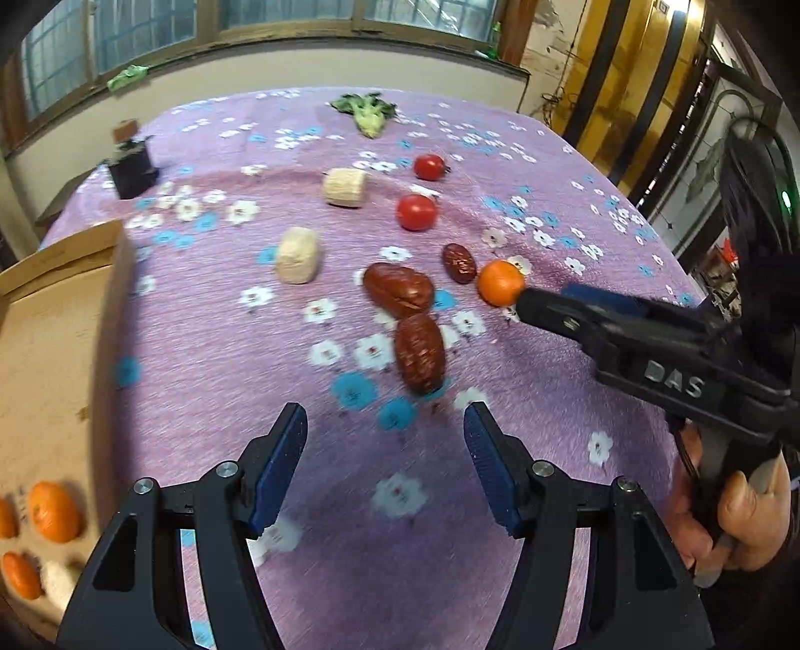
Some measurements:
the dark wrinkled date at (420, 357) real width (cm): 2.6
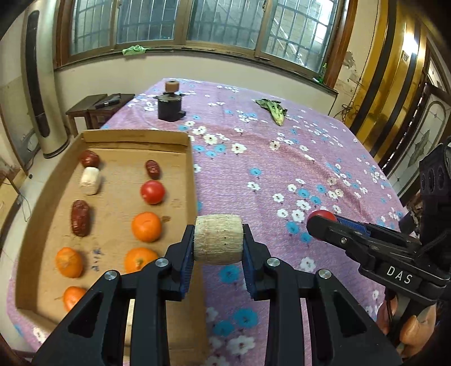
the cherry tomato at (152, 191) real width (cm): 2.9
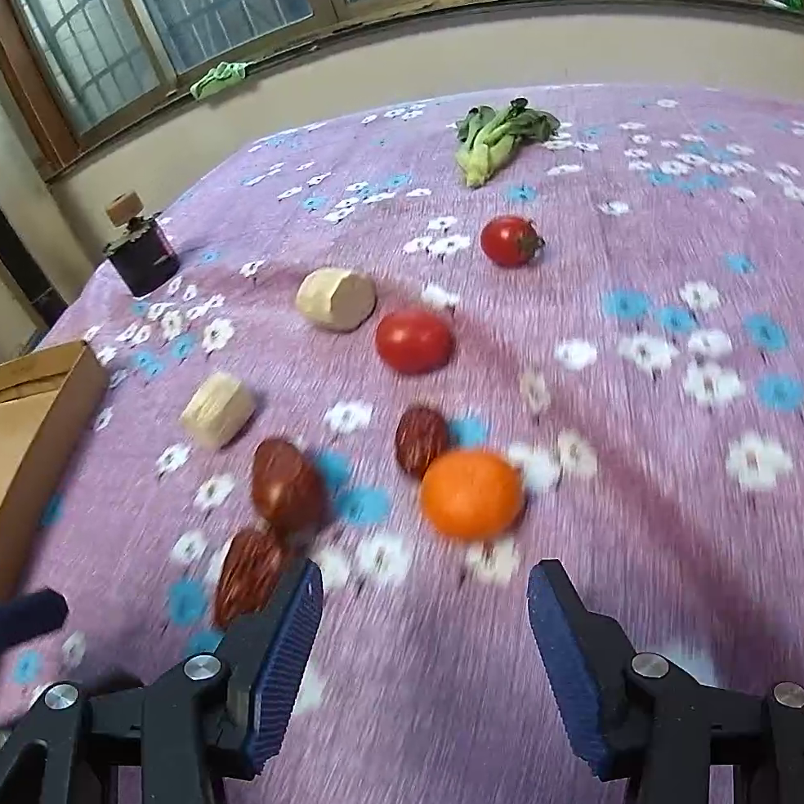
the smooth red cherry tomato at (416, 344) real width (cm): 3.5
